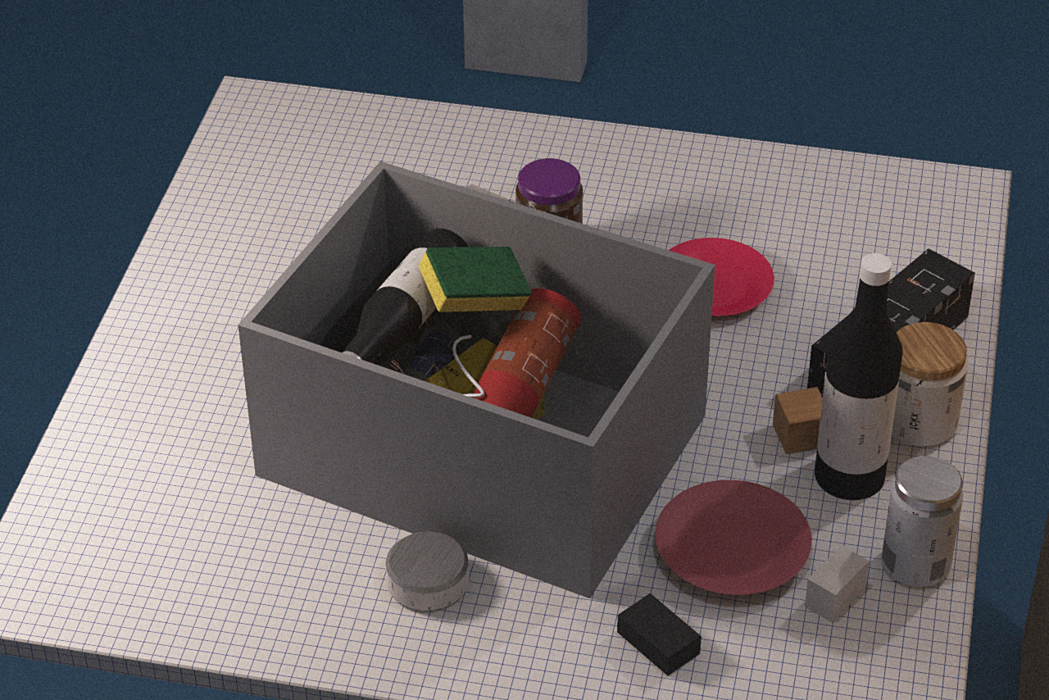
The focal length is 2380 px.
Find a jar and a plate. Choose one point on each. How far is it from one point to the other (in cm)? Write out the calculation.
Jar: at (922, 521), depth ~ 238.4 cm
Plate: at (733, 537), depth ~ 250.3 cm
Gap across the image ~ 18.0 cm
Depth gap = 250.3 - 238.4 = 11.9 cm
Straight-line distance = sqrt(gap across the image**2 + depth gap**2) = sqrt(18.0**2 + 11.9**2) = 21.6 cm
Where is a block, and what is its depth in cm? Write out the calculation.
Position in the image: (797, 419)
Edges: (794, 391), (804, 450)
Apparent span = sqrt((804 - 794)**2 + (450 - 391)**2) = 60 px
True span ~ 6.5 cm
Depth = focal length * true span / apparent span = 2380 * 6.5 / 60 = 257.8 cm
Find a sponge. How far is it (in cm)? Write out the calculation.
Position in the image: (474, 279)
Edges: (425, 280), (524, 277)
Apparent span = sqrt((524 - 425)**2 + (280 - 277)**2) = 99 px
True span ~ 10.9 cm
Depth = focal length * true span / apparent span = 2380 * 10.9 / 99 = 262.0 cm
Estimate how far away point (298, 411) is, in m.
2.47
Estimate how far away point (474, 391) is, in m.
2.53
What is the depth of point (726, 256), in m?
2.83
